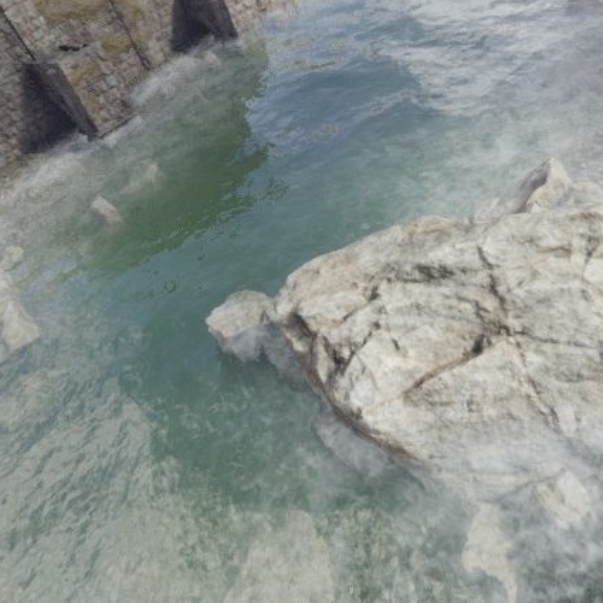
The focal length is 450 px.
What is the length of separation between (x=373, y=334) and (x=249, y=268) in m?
7.16

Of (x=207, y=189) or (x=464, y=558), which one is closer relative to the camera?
(x=464, y=558)

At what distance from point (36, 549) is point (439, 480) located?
28.3ft

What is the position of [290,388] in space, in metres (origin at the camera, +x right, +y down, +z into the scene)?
(-0.24, 1.99, 10.87)

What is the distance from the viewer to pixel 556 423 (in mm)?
7134

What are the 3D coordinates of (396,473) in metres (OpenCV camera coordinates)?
(1.74, 3.08, 8.40)

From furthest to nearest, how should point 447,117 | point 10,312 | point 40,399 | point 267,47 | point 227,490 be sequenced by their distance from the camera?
point 267,47 > point 447,117 > point 10,312 > point 40,399 > point 227,490

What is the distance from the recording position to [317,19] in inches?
947

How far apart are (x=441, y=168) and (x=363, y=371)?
9.34m

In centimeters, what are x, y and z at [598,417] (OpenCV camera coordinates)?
(463, 179, 701)

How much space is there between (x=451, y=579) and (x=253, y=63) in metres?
23.2

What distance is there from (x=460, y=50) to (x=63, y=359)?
19.2m

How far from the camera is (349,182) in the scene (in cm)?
1542

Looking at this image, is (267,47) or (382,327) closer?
(382,327)

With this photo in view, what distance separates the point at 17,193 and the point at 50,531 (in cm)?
1400

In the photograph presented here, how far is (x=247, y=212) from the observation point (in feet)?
52.2

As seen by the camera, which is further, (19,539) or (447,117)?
(447,117)

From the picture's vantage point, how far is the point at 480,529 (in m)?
7.42

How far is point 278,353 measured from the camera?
9.96 metres

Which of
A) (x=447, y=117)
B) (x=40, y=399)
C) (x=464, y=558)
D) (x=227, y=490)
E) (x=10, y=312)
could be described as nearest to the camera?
(x=464, y=558)

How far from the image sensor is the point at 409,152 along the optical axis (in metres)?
15.6

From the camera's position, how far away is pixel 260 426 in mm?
10588

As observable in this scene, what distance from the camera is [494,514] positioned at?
24.5 feet
